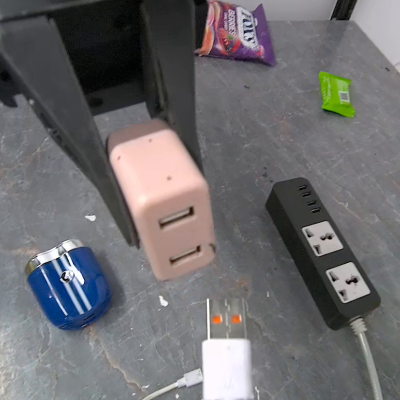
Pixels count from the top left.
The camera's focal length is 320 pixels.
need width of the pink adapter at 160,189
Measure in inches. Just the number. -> 1.0
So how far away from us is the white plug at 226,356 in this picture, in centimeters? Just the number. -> 9.3
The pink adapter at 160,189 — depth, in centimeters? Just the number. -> 10.1
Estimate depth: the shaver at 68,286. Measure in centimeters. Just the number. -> 26.9
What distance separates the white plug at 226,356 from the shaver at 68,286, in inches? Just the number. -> 8.6
